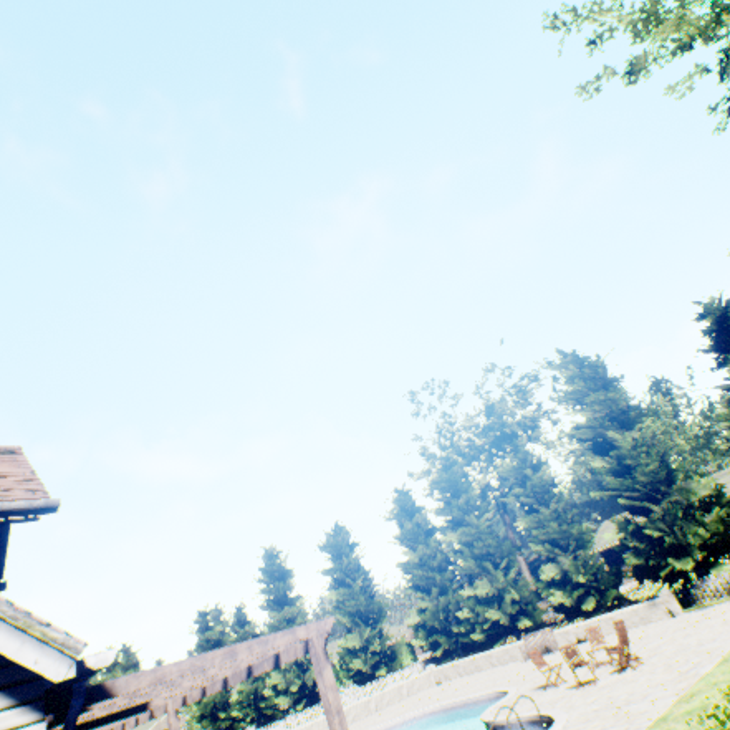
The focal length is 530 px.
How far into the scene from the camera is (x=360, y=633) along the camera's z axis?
36.9 m

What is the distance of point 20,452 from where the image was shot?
7901mm

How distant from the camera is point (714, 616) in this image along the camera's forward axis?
1915cm

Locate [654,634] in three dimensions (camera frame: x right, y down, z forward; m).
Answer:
(10.65, 9.99, 19.93)

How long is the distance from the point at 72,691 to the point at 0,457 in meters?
4.09

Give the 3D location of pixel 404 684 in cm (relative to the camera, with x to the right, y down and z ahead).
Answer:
(219, 1819, 3004)

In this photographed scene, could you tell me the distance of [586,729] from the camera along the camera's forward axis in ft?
35.8

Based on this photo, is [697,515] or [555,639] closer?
[697,515]

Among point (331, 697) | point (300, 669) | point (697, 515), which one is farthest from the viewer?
point (300, 669)

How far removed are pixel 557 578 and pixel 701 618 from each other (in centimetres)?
1012

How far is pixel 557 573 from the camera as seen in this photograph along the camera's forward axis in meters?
29.5

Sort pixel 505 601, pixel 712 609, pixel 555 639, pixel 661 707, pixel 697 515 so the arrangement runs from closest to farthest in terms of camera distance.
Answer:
pixel 661 707
pixel 712 609
pixel 697 515
pixel 555 639
pixel 505 601

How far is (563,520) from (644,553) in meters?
4.51

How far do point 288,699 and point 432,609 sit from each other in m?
16.6

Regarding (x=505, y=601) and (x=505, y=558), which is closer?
(x=505, y=601)

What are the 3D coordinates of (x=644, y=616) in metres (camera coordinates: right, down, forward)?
(12.25, 11.11, 23.74)

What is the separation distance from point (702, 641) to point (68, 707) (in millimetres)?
17083

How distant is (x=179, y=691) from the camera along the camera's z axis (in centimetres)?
824

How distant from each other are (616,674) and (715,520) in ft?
43.6

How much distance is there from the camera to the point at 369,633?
37.6 meters

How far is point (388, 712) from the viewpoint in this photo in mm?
25911

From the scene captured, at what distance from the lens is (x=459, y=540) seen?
32.3m
